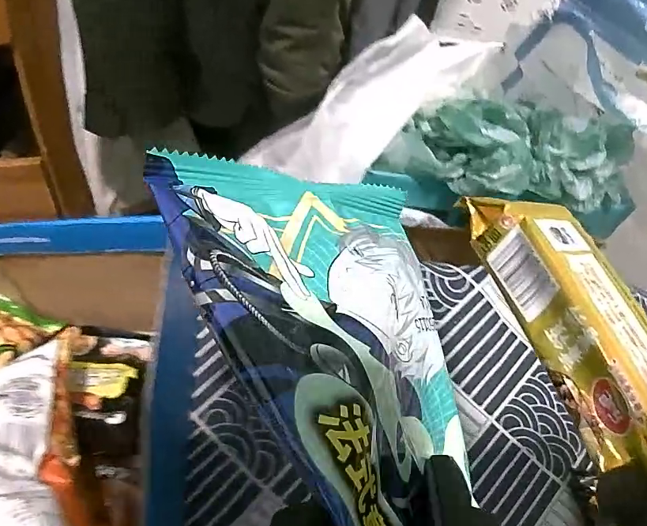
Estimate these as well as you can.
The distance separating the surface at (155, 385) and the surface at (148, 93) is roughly 389 mm.
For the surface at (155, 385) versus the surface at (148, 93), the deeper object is the surface at (148, 93).
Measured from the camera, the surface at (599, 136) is 416 mm away.
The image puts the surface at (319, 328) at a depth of 106 mm.
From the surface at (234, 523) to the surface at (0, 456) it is 145 mm.
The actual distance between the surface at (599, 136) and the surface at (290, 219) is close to 421 mm.
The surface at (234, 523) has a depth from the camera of 247 mm.
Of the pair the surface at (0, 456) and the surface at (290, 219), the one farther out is the surface at (0, 456).
